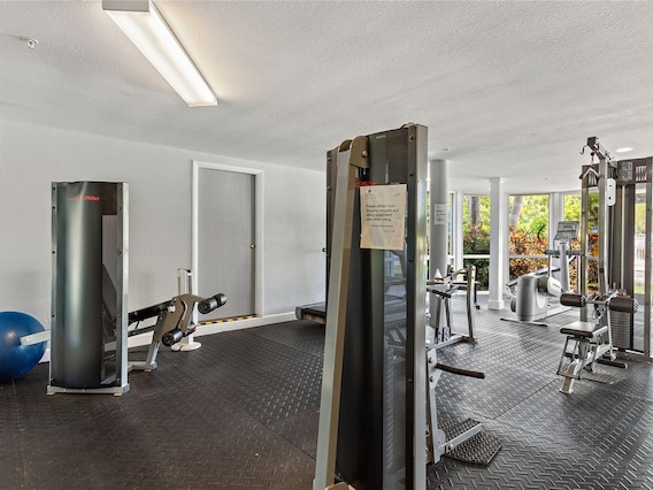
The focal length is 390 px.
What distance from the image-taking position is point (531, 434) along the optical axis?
258 cm

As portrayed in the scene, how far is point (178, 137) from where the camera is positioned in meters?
4.26

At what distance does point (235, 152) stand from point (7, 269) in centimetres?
273

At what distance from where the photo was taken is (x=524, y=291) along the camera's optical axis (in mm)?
6012

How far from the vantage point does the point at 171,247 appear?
15.7 ft

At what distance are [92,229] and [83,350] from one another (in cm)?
99

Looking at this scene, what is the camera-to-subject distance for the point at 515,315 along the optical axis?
6395 mm

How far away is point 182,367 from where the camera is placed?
3856 mm

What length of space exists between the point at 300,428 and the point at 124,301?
1793 mm

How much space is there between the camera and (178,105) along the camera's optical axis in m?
3.20

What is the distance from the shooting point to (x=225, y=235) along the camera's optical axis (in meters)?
5.43

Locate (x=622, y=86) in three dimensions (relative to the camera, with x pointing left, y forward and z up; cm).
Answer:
(-209, 277, 112)

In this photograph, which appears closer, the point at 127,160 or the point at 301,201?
the point at 127,160

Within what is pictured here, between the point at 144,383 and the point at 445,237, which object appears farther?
the point at 445,237

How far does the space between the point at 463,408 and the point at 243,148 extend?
3.71 meters

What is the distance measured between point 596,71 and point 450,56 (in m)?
1.01

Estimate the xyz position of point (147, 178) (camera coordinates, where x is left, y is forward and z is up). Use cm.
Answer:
(214, 459, 79)

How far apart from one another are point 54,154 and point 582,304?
17.6 ft

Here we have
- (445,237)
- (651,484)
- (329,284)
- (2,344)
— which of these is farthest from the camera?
(445,237)

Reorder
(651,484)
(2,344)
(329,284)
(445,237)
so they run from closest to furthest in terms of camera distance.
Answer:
(329,284), (651,484), (2,344), (445,237)

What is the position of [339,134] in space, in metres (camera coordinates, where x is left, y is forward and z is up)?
(-0.14, 4.11, 1.18)

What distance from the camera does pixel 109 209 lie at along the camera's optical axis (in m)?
3.20

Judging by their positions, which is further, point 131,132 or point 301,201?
point 301,201
